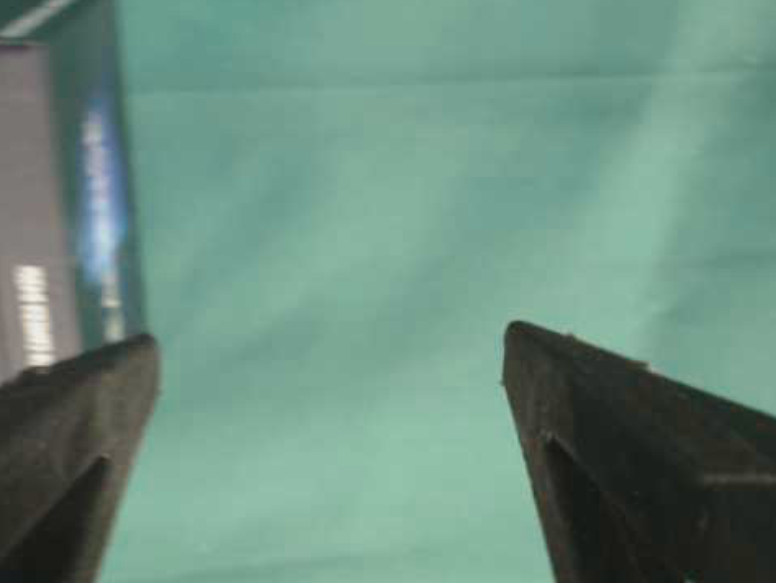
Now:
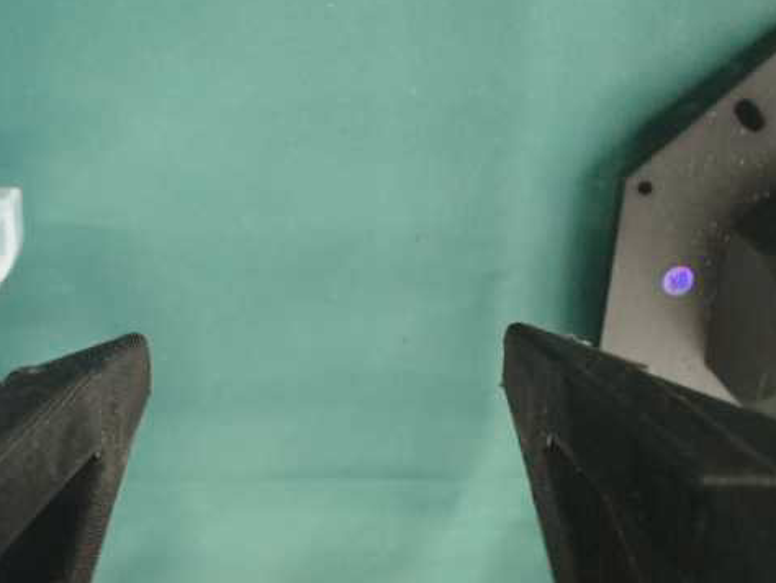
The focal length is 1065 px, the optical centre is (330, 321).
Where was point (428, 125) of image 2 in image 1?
out of view
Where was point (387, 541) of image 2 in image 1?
[552, 166]
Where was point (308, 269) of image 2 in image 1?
out of view
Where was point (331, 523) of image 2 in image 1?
[485, 142]
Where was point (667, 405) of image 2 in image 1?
on the gripper
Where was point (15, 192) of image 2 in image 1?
out of view
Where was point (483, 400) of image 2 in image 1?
out of view
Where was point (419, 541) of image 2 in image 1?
[591, 165]
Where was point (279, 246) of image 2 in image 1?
out of view
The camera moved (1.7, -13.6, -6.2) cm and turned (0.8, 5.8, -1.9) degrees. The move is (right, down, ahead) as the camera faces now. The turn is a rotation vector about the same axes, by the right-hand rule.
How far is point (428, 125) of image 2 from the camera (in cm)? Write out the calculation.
Match in image 1: out of view, so can't triangulate
Estimated depth: about 36.3 cm
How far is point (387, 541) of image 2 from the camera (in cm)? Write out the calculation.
Match in image 1: (552, 166)
Lens distortion: small
With the camera's turn undone = (552, 166) rotated by (-0.8, -5.8, 1.9) degrees = (446, 189)
Parallax in y = 189 - 541 = -352 px
Pixels from centre = 189 - 321 = -132 px
Depth = (focal length * move down - pixels from centre * move ahead) / parallax = (1065 * (-13.6) - (-132) * (-6.2)) / (-352) = (-14484 - 818.4) / (-352) = -15302.4 / (-352) = 43.5 cm
